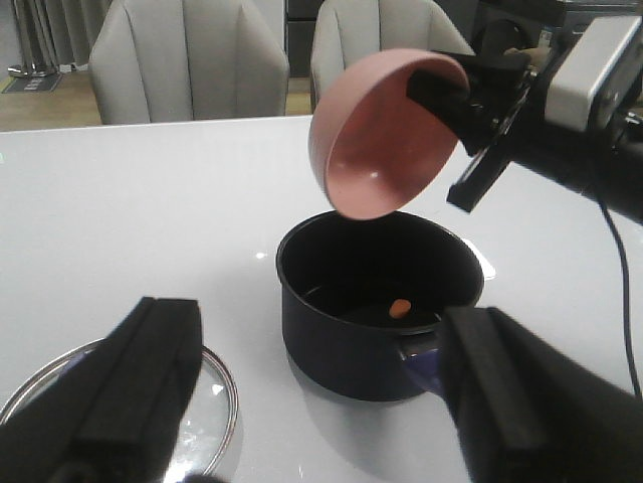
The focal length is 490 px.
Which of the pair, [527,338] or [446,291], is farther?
[446,291]

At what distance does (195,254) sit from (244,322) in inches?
5.07

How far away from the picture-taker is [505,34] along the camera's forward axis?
213.5 cm

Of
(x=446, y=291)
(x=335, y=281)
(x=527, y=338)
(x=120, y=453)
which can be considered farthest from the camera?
(x=335, y=281)

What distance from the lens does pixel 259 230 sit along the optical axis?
0.600 meters

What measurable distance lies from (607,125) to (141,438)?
0.932 feet

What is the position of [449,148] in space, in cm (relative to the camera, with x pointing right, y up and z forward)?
(9.7, 5.4, 37.7)

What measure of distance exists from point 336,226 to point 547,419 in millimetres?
397

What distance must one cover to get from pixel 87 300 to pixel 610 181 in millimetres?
455

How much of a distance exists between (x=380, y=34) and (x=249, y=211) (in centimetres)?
94.9

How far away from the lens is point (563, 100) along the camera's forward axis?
0.273m

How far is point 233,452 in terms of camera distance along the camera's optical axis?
0.356 metres

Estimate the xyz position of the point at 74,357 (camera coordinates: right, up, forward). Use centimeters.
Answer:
(-20.8, -11.6, 41.7)

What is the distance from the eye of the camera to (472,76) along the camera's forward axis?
0.343 m

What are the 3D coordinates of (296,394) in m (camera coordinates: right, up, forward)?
(-0.021, -0.142, 0.399)

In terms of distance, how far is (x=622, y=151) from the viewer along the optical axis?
281 mm

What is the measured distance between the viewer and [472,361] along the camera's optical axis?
0.093 m

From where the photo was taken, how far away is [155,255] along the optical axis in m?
0.552

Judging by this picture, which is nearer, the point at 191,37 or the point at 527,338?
the point at 527,338

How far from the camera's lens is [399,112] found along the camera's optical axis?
378 millimetres

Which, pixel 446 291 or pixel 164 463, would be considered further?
pixel 446 291

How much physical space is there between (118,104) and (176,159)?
0.536 m

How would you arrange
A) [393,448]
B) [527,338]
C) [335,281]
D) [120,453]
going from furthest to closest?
1. [335,281]
2. [393,448]
3. [527,338]
4. [120,453]
